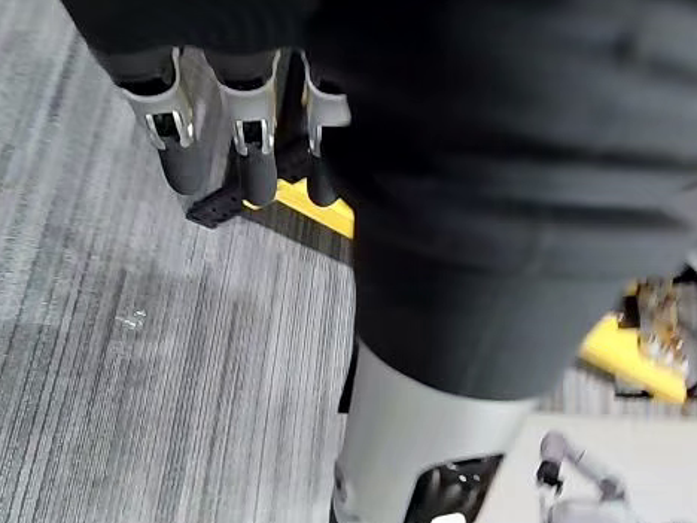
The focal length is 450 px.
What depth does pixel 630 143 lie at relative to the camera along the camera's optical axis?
0.058 m

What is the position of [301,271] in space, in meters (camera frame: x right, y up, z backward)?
(-0.088, -0.019, -0.818)

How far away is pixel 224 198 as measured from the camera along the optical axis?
697 mm

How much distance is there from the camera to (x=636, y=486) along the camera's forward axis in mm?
820

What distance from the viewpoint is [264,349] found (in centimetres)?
72.1

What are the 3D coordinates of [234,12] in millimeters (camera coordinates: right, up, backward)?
(-17, 37, -70)

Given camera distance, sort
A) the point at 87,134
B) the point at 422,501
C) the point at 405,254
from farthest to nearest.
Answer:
the point at 87,134
the point at 422,501
the point at 405,254

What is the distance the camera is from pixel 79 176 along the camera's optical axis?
22.58 inches

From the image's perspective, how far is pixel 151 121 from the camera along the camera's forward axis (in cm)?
13.7

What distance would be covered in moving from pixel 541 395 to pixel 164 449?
61.3 cm

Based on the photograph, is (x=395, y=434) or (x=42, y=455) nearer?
(x=395, y=434)

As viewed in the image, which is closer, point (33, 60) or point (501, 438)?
point (501, 438)

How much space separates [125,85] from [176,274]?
1.837ft

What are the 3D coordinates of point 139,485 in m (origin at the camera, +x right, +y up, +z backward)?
(-0.273, -0.290, -0.538)

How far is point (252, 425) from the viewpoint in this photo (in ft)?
2.211

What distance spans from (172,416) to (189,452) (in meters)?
0.058

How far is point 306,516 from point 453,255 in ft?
2.534

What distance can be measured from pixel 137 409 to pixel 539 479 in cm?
82.1

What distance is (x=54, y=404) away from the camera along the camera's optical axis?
49.4cm

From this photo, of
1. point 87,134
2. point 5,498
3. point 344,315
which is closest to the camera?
point 5,498

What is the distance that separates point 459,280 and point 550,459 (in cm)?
104.4

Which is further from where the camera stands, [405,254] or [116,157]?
[116,157]

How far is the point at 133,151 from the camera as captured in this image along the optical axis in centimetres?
63.3
